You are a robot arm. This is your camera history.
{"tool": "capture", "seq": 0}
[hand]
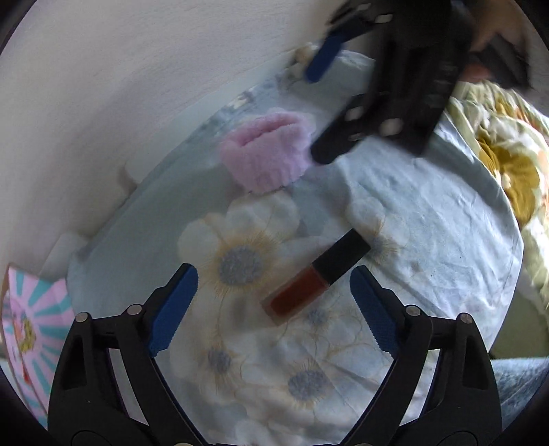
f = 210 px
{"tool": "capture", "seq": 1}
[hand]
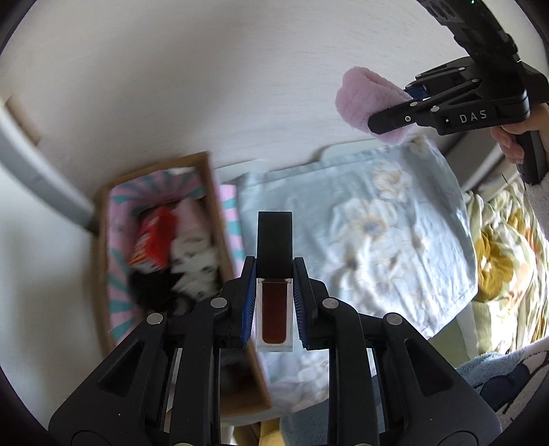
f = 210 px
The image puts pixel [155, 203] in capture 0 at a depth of 19.3 cm.
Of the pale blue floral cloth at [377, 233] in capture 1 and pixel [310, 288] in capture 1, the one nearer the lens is pixel [310, 288] in capture 1.
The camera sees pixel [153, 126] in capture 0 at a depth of 18.0 cm.
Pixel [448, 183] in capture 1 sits 36.3 cm from the camera.
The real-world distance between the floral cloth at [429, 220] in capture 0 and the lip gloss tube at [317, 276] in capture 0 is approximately 11.1 cm.
